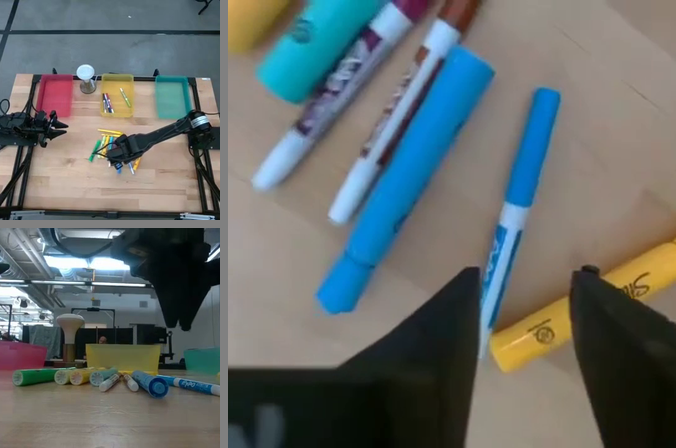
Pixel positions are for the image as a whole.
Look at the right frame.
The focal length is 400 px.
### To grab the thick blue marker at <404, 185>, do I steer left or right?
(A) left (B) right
A

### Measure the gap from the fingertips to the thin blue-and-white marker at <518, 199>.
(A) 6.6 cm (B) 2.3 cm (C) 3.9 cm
A

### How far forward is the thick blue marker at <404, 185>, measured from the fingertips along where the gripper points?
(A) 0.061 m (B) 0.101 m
A

